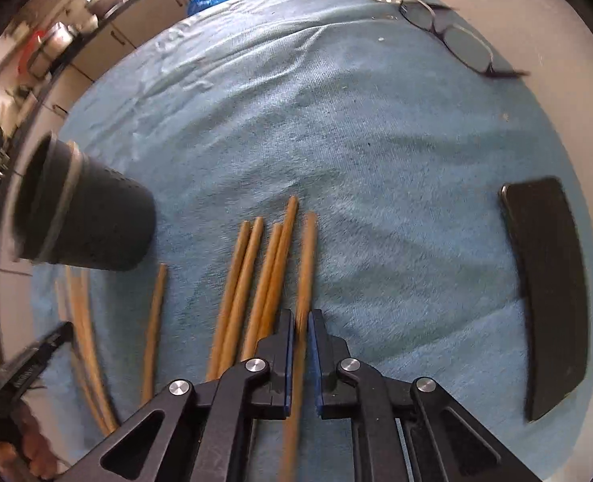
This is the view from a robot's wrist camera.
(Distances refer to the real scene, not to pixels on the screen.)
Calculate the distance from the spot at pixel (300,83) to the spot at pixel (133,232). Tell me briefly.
It's about 6.3 in.
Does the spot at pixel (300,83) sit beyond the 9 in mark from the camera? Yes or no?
no
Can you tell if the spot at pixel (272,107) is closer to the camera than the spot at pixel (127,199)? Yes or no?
no
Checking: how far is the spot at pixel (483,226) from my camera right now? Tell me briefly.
4.3 in, roughly.
